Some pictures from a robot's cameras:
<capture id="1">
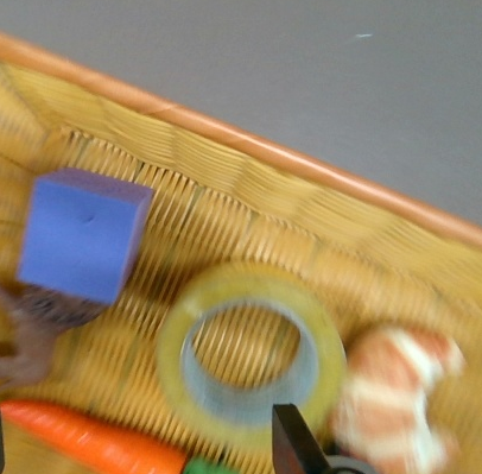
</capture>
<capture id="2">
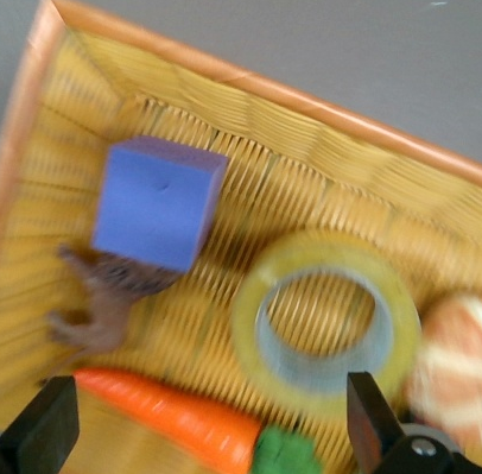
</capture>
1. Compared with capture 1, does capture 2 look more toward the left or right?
Left
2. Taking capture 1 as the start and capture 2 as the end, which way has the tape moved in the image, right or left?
Right
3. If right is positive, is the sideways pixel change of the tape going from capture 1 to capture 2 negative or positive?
Positive
